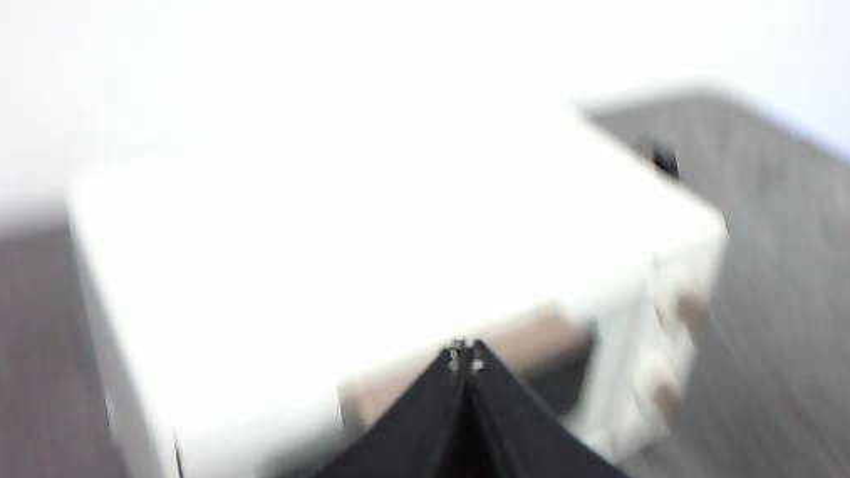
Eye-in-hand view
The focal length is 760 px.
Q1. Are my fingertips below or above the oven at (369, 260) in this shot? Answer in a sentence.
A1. In the shot, the fingertips are below the oven at (369, 260).

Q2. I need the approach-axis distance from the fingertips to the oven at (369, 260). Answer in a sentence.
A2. In the pointing direction, the distance still to close between the jaws and the oven at (369, 260) is 0.279 metres.

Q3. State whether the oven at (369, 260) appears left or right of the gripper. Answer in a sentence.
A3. Relative to the end effector, the oven at (369, 260) falls on the left.

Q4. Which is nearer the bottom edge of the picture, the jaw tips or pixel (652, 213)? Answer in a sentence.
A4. The jaw tips are nearer the bottom of the picture than pixel (652, 213).

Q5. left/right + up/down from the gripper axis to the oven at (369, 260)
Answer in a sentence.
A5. The sideways and vertical offset from the gripper's axis to the oven at (369, 260) is 0.054 metres to the left and 0.101 metres down.

